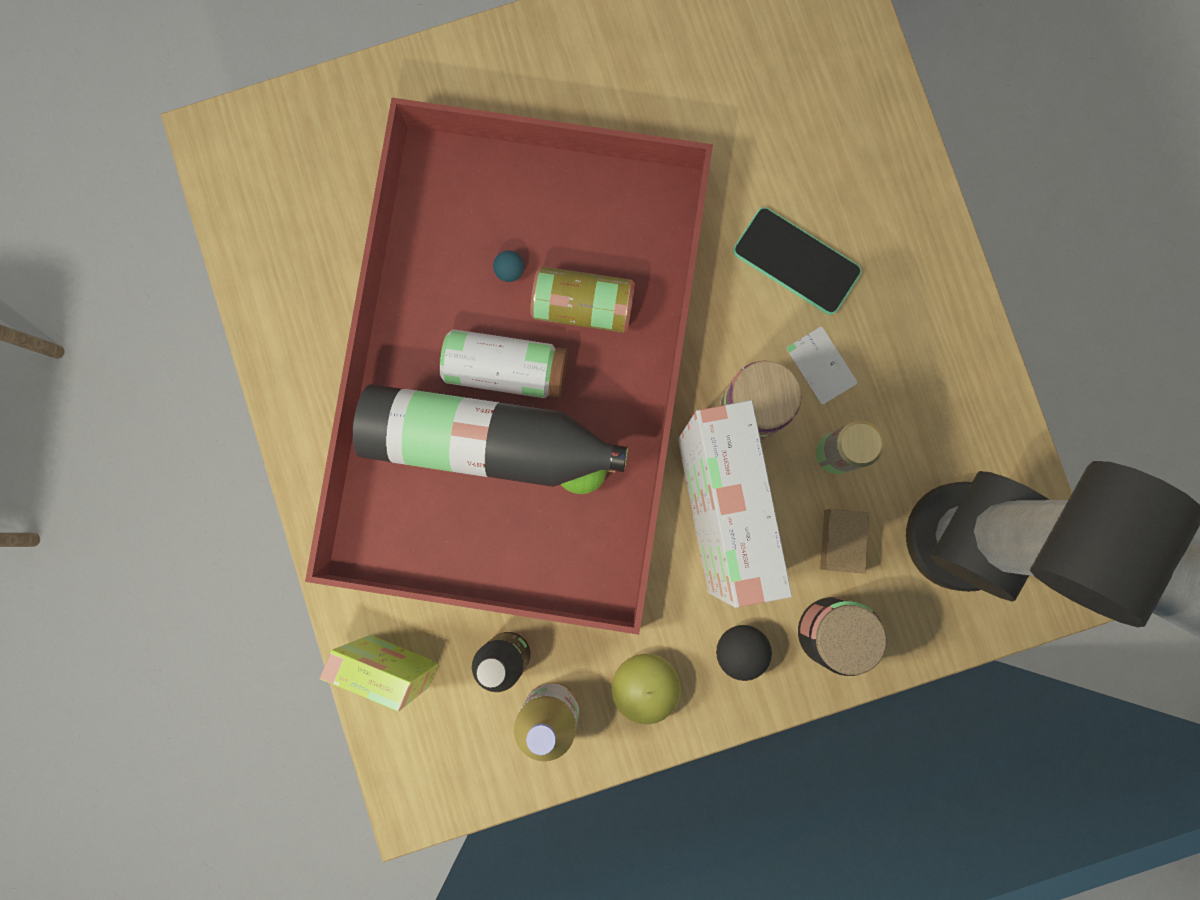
Query: The bottle near <501, 662> or the ball near <508, 266>, farther from camera?
[1] the ball [2] the bottle
Result: 1
Query: The box near <733, 506> or the card near <821, 365>, farther from camera?
[1] the box [2] the card
Result: 2
Query: Point <544, 547> or point <383, 33>, farther from camera?
[1] point <383, 33> [2] point <544, 547>
Result: 1
Query: Point <721, 486> or point <304, 219>, farther from camera?
[1] point <721, 486> [2] point <304, 219>
Result: 2
